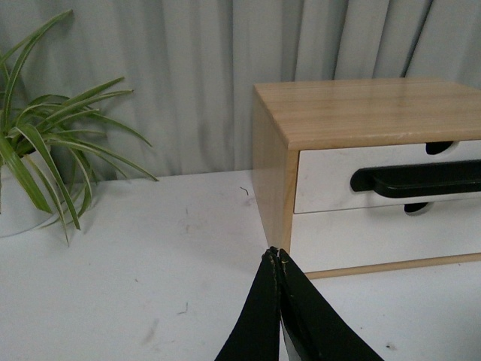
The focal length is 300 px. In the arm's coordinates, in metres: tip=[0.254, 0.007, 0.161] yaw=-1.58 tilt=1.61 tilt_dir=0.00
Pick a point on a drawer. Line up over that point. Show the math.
Drawer: at (326, 169)
Where the gripper would land: below the picture
Gap right in the picture ~ 0.084 m
Gap up in the picture ~ 0.208 m
Picture right, in the arm's axes = (cos(yaw), sin(yaw)) = (cos(-1.58), sin(-1.58)) = (-0.009, -1.000)
Picture up, in the arm's axes = (-sin(yaw), cos(yaw)) = (1.000, -0.009)
Move = gap right * picture right + gap up * picture up = 0.084 * (-0.009, -1.000) + 0.208 * (1.000, -0.009) = (0.207, -0.086) m
Target = tip + move = (0.254, 0.007) + (0.207, -0.086) = (0.461, -0.079) m
Distance to move = sqrt(0.207**2 + (-0.086)**2) = 0.224 m
Lined up before the move (within 0.02 m)? 0.224 >= 0.02, so no
